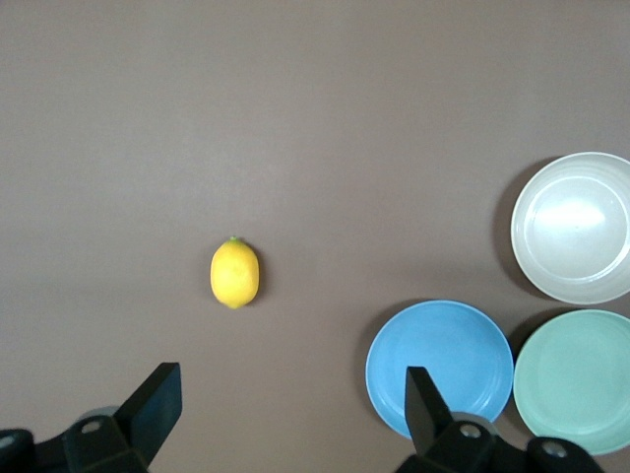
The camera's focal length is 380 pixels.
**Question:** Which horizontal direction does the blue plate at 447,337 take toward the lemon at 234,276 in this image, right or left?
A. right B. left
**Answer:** B

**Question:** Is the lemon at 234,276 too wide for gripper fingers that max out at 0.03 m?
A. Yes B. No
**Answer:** A

